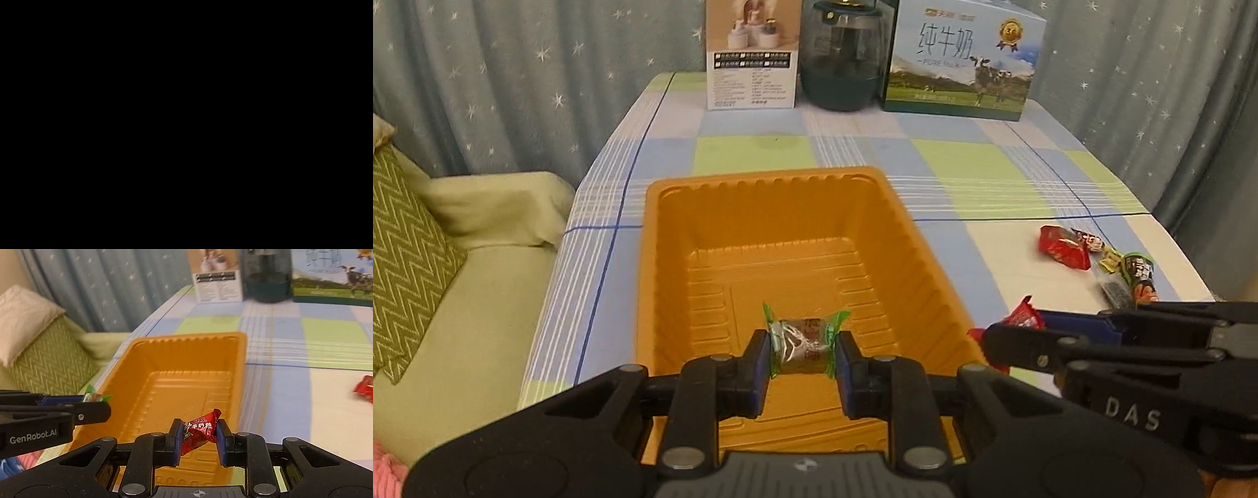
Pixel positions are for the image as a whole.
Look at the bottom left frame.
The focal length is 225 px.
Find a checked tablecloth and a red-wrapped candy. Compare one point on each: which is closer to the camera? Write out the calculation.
Checked tablecloth: at (304, 349), depth ≈ 39.6 cm
Red-wrapped candy: at (199, 430), depth ≈ 13.7 cm
Depths: 13.7 < 39.6
Closer: red-wrapped candy
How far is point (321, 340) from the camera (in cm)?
40.4
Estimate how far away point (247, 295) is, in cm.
62.7
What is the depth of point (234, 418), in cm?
23.8
